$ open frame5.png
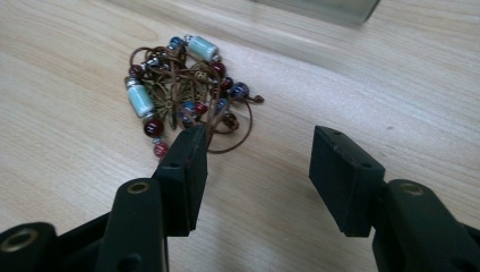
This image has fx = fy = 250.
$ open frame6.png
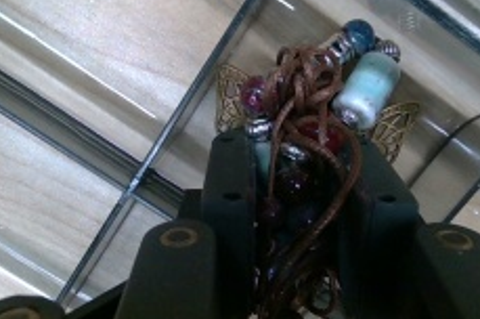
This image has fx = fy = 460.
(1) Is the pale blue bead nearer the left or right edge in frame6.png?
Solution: right
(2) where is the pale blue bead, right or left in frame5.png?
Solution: left
